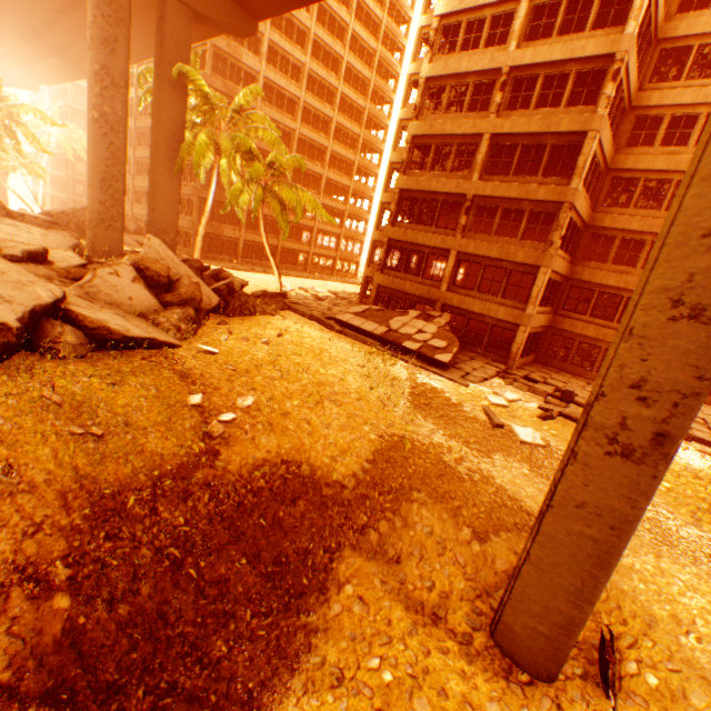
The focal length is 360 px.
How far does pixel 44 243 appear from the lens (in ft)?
57.6

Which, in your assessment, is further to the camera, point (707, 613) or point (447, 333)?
point (447, 333)

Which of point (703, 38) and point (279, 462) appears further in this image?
point (703, 38)

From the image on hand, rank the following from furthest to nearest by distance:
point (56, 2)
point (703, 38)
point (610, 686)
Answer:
point (56, 2), point (703, 38), point (610, 686)

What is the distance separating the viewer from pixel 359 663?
18.9 feet

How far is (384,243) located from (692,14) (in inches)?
712

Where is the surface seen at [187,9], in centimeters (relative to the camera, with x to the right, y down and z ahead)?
(-869, -1787, 1836)

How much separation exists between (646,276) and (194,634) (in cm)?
840

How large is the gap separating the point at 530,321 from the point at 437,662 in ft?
52.3

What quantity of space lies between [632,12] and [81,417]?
23787 millimetres

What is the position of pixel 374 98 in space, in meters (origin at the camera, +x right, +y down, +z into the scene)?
(2.44, -32.31, 44.66)

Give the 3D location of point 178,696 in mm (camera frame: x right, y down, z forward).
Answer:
(-2457, 4722, 4930)

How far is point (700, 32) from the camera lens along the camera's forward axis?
16984mm

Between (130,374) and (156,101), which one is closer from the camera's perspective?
(130,374)

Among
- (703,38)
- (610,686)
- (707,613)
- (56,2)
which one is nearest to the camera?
(610,686)

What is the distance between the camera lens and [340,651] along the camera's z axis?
5.91m

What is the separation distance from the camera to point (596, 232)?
20.3 meters

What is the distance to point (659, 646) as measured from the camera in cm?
662

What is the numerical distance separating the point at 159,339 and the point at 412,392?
8915 millimetres

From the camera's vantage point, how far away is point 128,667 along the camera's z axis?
477 cm

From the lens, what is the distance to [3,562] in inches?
178

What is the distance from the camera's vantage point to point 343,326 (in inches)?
806

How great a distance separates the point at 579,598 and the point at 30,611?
7654 millimetres
